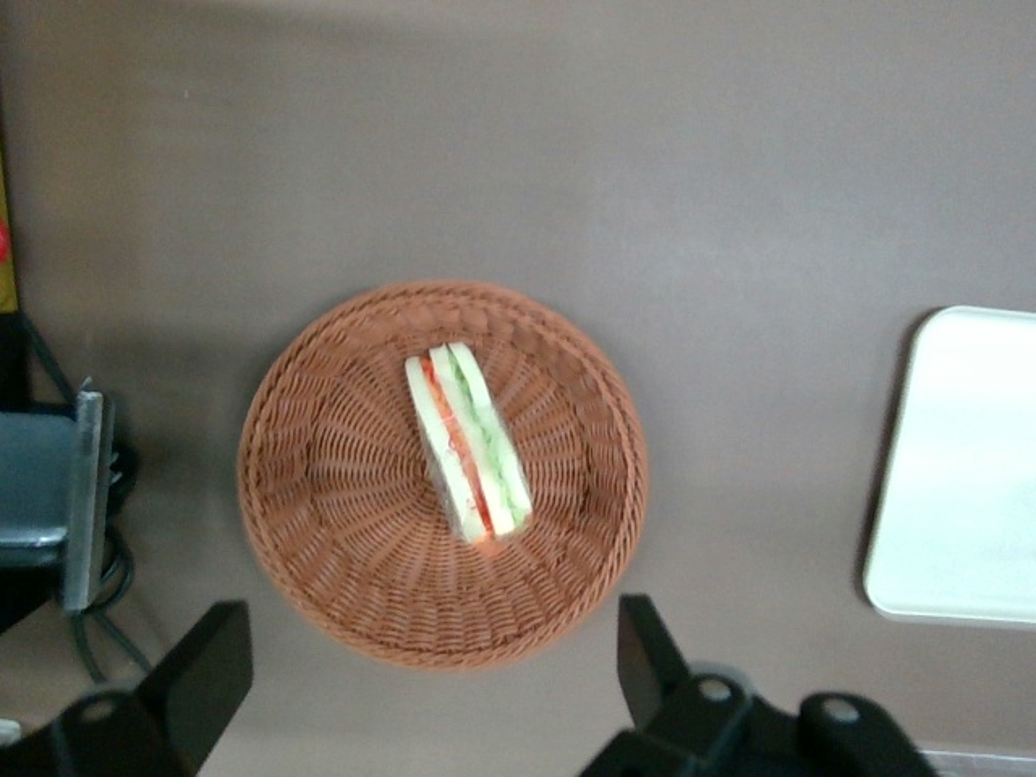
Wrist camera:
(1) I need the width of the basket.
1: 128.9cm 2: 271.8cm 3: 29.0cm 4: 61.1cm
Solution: 3
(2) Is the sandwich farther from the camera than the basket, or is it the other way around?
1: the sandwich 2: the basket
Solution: 2
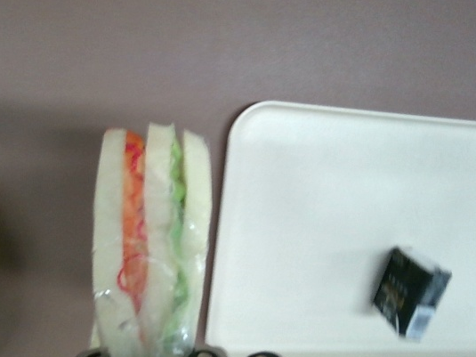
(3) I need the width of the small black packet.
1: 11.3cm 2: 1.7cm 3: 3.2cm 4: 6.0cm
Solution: 4
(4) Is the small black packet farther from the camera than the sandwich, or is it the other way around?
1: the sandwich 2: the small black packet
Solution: 2
